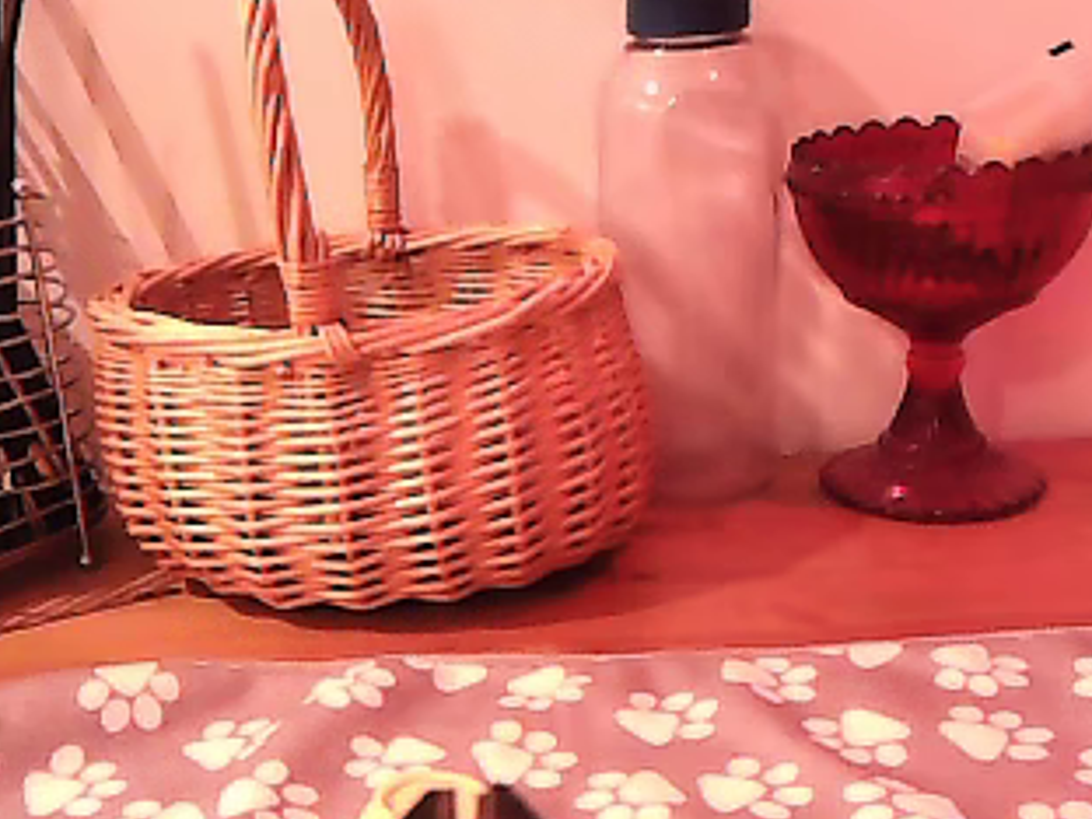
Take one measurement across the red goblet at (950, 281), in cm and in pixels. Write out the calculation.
Real span ≈ 16.3 cm
Opposite edges: (950, 120), (950, 519)
Span in pixels = 519 - 120 = 399 px
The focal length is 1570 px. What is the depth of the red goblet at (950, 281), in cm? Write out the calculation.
Distance from the camera = focal length * real span / span in pixels = 1570 * 16.3 / 399 = 64.1 cm
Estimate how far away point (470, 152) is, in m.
0.702
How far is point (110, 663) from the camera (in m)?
0.595
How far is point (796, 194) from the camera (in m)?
0.641
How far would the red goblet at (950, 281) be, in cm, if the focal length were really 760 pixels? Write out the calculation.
Distance from the camera = focal length * real span / span in pixels = 760 * 16.3 / 399 = 31.0 cm
